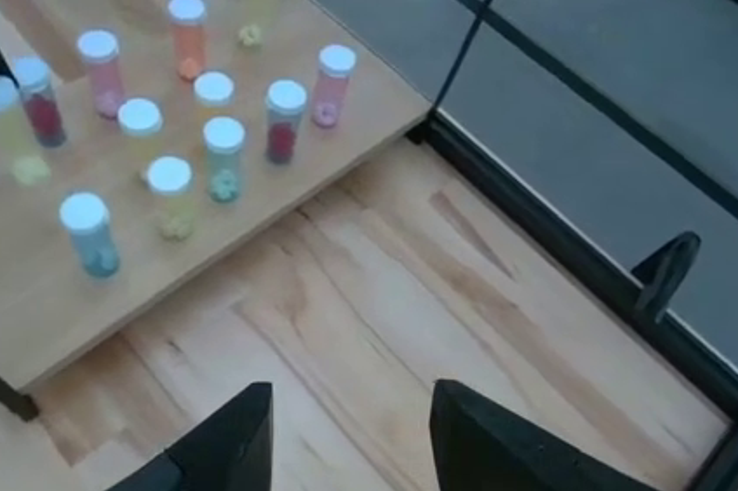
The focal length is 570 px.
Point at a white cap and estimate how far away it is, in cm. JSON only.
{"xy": [167, 173], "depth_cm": 34.9}
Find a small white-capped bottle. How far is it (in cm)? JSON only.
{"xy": [82, 211], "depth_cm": 32.9}
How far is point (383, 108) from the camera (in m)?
0.484
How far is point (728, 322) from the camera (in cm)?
150.3
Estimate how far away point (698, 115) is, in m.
1.851
